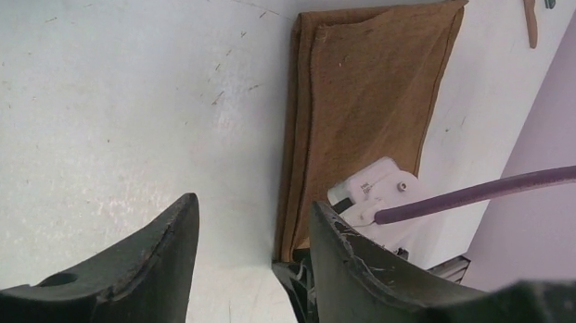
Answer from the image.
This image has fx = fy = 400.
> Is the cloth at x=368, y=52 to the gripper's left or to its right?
right
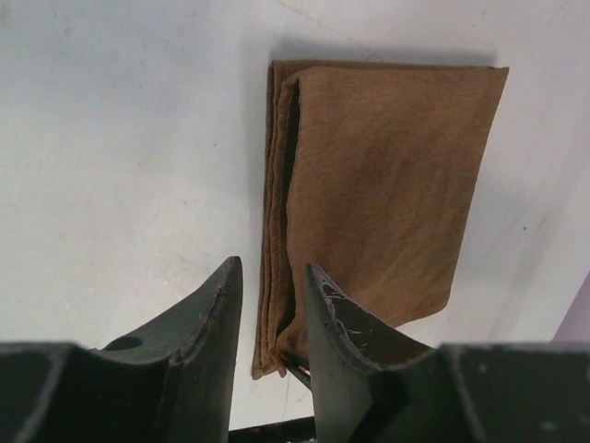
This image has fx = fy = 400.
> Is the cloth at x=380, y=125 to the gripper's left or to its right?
right
